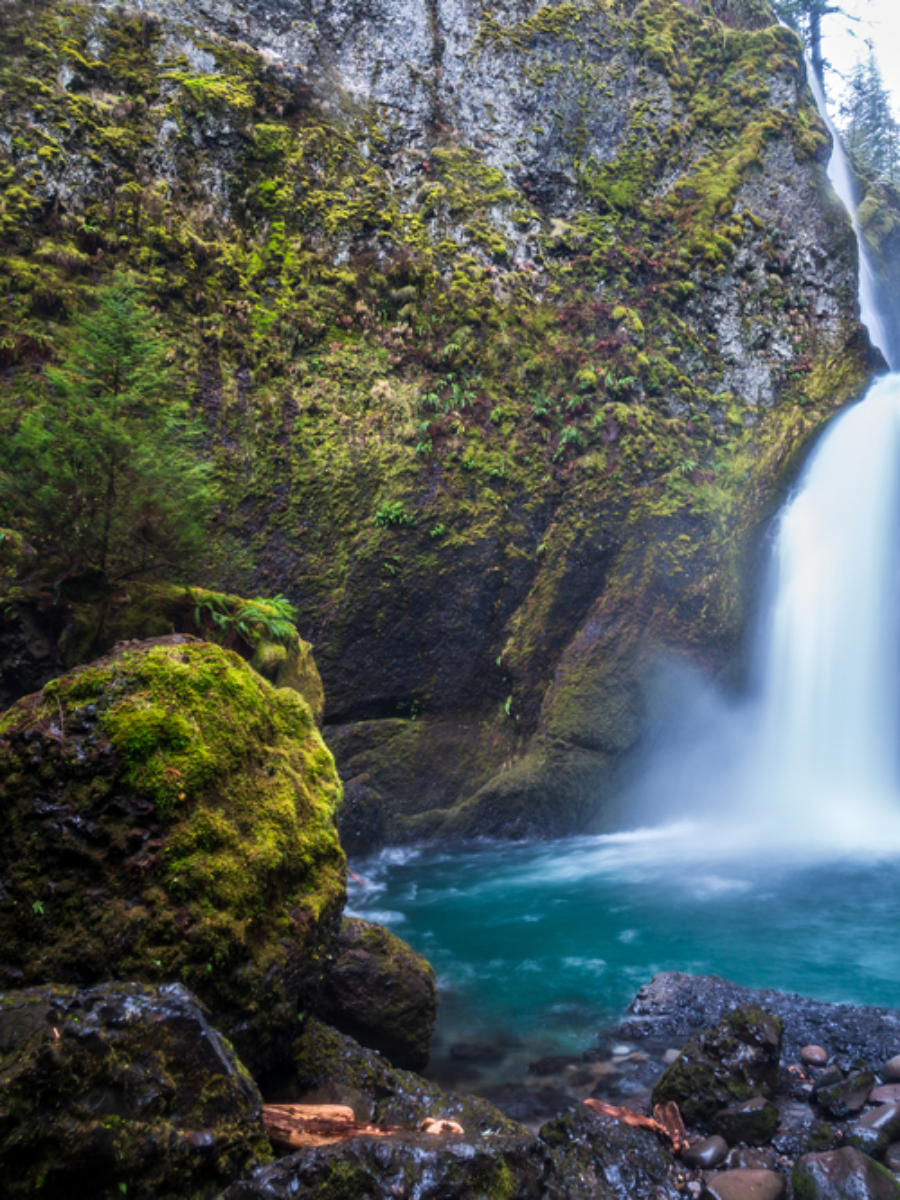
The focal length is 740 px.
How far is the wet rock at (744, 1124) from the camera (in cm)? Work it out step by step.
Edge pixels: (709, 1122), (780, 1122)
True span ≈ 39.6 cm
Span in pixels = 780 - 709 = 71 px
Distance = focal length × true span / span in pixels = 740 × 39.6 / 71 = 412.7 cm
